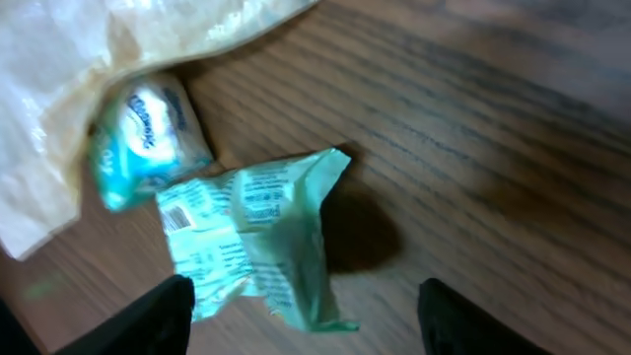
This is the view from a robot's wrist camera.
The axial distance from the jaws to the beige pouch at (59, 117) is 7.5 centimeters.
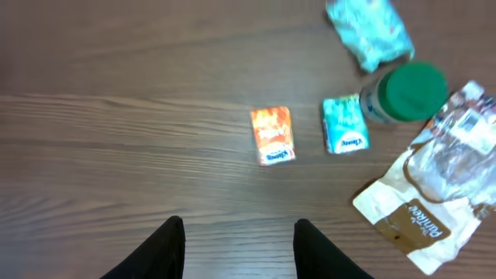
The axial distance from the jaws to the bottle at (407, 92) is 19.9 centimeters.
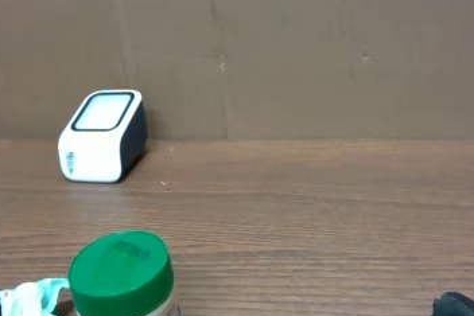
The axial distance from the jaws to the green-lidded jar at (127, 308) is 12.5 centimeters.
